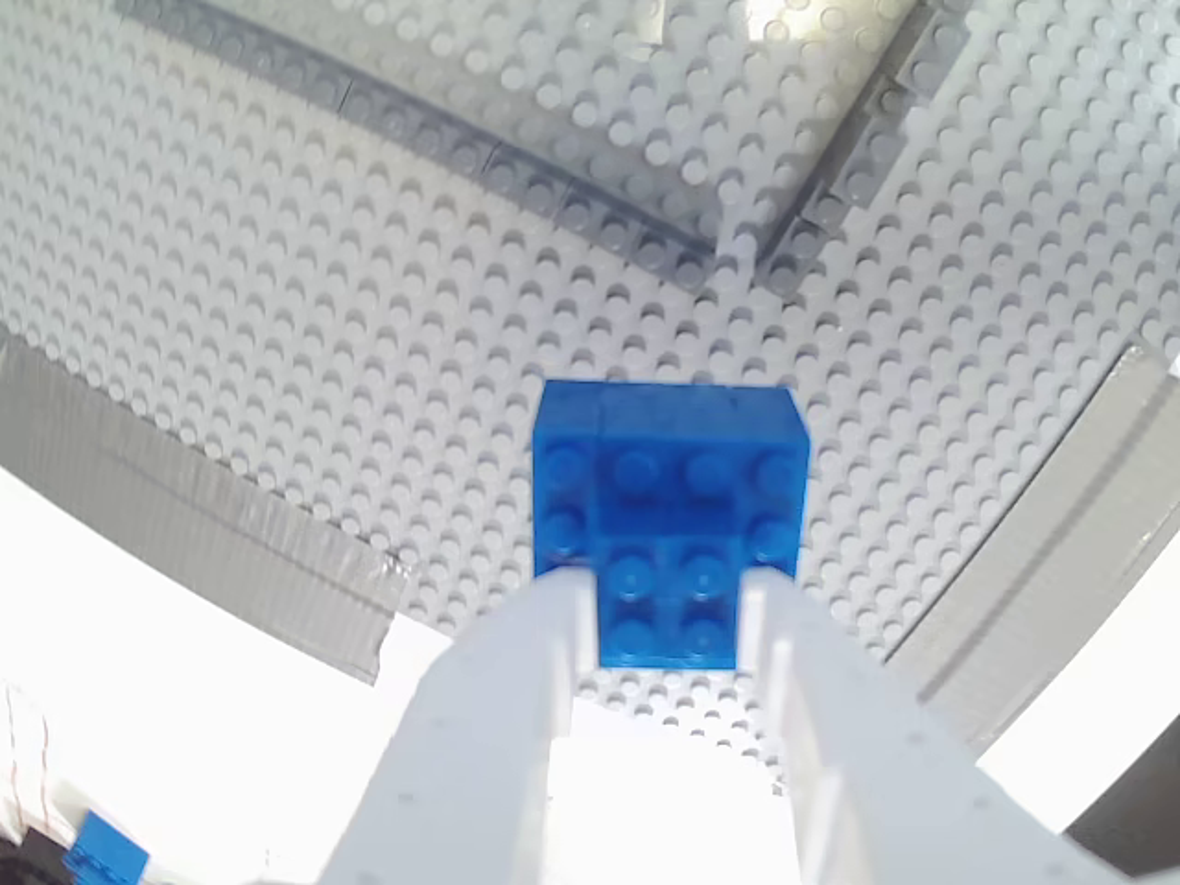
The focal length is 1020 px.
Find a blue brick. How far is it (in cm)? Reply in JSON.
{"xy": [670, 487], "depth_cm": 12.0}
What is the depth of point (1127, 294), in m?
0.197
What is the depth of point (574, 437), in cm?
12.0
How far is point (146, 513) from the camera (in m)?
0.243
